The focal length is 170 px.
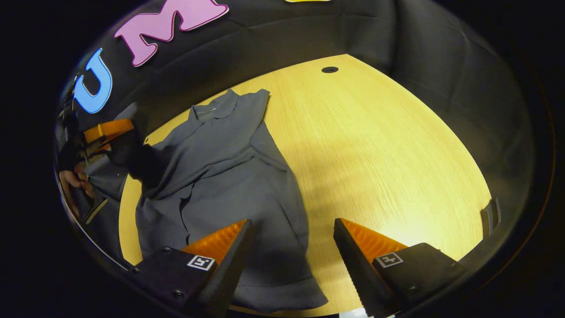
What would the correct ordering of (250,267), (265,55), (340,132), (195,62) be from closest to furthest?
(250,267), (340,132), (195,62), (265,55)

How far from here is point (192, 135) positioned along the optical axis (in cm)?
43.3

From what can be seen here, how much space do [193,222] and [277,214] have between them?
0.143 m

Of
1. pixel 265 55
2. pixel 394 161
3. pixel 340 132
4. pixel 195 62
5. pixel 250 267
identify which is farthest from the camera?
pixel 265 55

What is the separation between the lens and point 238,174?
0.286 m

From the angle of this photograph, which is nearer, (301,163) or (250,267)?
(250,267)

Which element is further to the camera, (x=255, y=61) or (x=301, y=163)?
(x=255, y=61)

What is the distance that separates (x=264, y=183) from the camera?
251 millimetres

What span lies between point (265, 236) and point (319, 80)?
0.451 metres

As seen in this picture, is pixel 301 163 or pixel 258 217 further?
pixel 301 163

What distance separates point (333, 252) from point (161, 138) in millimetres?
730

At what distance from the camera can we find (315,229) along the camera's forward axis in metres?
0.200

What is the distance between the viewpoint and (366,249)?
0.081 meters

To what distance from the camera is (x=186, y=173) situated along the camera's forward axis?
1.064 ft

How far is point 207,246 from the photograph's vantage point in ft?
0.298

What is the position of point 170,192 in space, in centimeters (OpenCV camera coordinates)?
(-27.5, 9.6, 31.8)

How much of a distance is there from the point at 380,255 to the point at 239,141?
301 millimetres

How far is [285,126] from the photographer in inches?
13.16

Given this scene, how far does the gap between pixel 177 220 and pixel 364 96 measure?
0.489 metres

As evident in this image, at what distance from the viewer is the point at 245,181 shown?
0.260 m

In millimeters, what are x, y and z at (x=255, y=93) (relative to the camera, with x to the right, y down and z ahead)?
(-76, -201, 400)

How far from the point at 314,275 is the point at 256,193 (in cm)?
16.7

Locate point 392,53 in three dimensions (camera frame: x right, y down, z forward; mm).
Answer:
(429, -470, 384)
